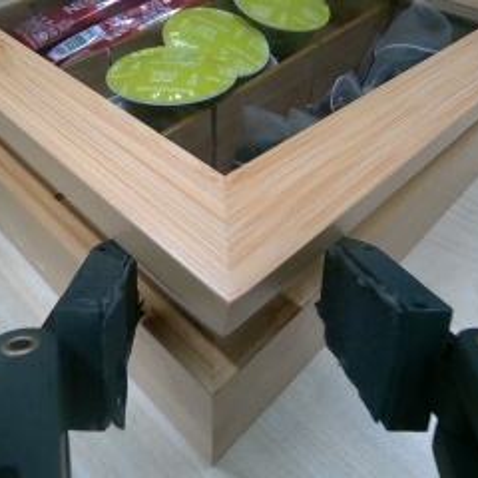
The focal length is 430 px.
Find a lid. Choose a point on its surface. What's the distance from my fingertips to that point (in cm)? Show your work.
Where the fingertips would meet: at (226, 264), depth ≈ 11.2 cm
Lid: at (166, 74), depth ≈ 17.3 cm
Forward = object depth − fingertip depth = 17.3 − 11.2 = 6.1 cm
Right of the fingertips ≈ -1.9 cm
Down from the fingertips ≈ -7.2 cm
Total distance = √(forward² + right² + down²) = √(6.1² + (-1.9)² + (-7.2)²) = 9.6 cm
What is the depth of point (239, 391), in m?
0.102
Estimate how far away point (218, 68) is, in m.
0.177
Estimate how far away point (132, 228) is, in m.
0.083
